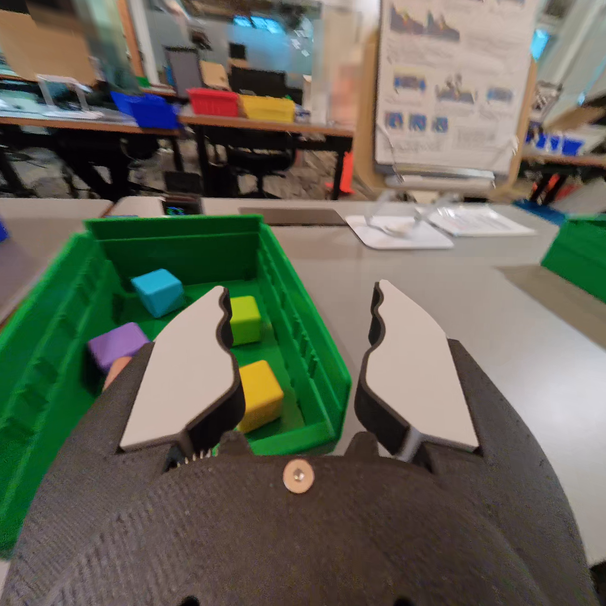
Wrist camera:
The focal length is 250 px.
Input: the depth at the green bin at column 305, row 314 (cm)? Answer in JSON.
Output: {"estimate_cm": 23.0}
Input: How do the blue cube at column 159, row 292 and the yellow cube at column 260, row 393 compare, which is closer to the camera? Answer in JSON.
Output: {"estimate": "yellow cube"}
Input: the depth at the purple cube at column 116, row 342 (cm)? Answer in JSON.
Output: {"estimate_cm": 23.8}
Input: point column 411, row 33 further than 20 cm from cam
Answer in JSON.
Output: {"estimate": true}
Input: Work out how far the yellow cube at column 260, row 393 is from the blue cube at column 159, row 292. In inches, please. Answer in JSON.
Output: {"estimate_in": 7.3}
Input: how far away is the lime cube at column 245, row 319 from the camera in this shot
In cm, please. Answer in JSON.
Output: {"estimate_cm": 28.2}
